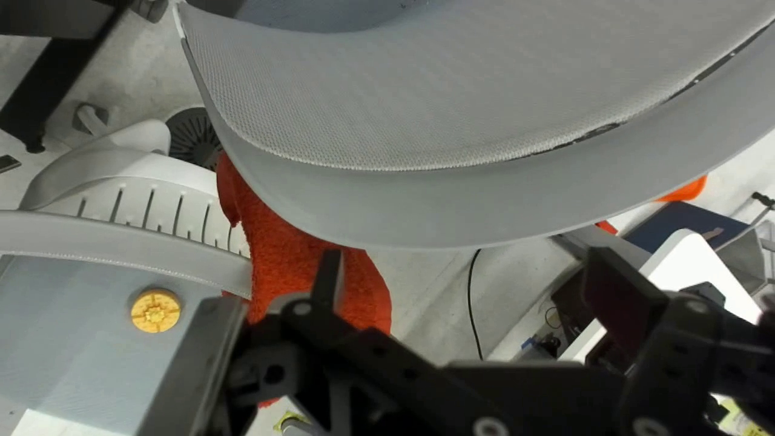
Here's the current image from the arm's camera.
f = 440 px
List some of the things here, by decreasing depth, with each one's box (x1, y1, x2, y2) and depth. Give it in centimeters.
1. black round fan: [166, 107, 223, 171]; 109.4 cm
2. white table: [559, 230, 762, 363]; 77.5 cm
3. yellow round object: [131, 289, 180, 333]; 72.2 cm
4. gray mesh office chair: [176, 0, 775, 248]; 26.8 cm

